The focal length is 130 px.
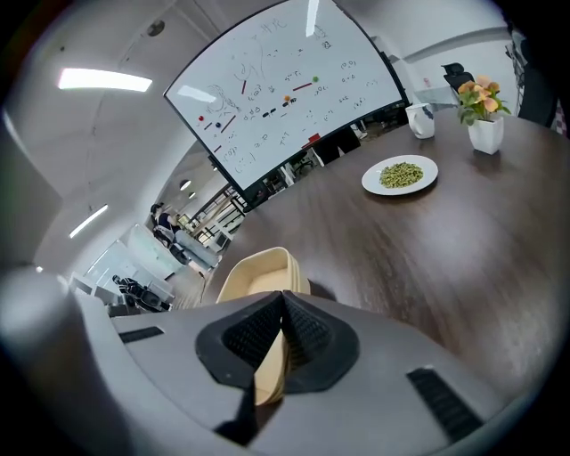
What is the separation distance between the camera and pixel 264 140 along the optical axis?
0.693 meters

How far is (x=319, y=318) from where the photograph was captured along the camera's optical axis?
6.8 centimetres

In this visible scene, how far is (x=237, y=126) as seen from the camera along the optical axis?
0.649 meters

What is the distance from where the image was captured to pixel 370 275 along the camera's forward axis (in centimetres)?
14.1

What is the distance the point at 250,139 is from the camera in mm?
690

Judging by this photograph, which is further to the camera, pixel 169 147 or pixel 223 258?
pixel 169 147

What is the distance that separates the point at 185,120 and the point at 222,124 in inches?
10.61

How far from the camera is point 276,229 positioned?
0.372 meters

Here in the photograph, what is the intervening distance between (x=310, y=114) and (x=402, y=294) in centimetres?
82.9

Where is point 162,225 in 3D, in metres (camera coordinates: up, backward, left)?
(-0.048, -1.805, 2.084)

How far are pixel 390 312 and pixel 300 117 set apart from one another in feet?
2.763

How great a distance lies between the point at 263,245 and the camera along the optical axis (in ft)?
1.156

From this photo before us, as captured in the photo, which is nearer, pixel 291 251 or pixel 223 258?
pixel 291 251

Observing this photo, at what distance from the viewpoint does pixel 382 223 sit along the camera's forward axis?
18.1 centimetres

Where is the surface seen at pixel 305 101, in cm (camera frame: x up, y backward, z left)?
(64.9, -56.2, -11.0)

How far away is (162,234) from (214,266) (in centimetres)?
112.1

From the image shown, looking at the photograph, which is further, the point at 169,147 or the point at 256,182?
the point at 169,147
